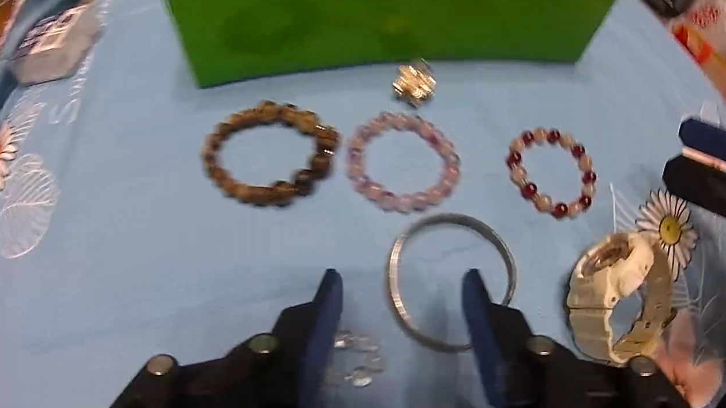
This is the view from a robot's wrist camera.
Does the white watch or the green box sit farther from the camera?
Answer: the green box
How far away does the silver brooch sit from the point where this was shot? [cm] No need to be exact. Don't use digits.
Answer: nineteen centimetres
